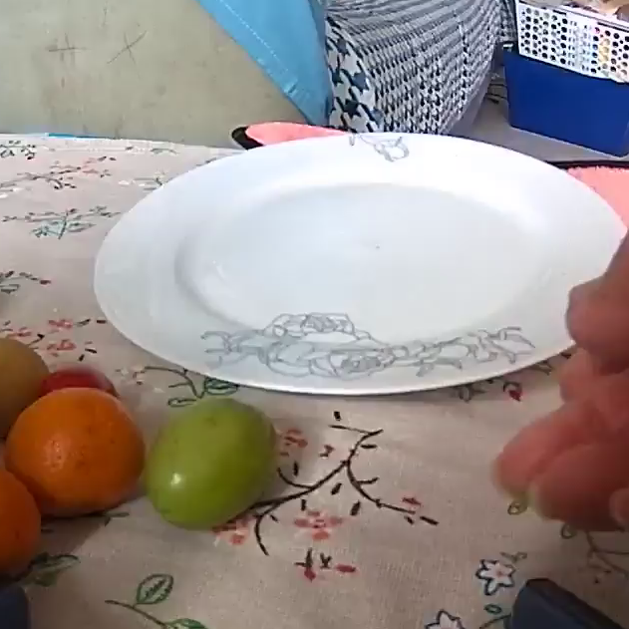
Operator: Tell me the distance from the viewpoint to the white plate.
Robot: ~0.277 m
Operator: Edge to edge, how wide is the green fruit @ (210, 464)?
Robot: ~0.029 m
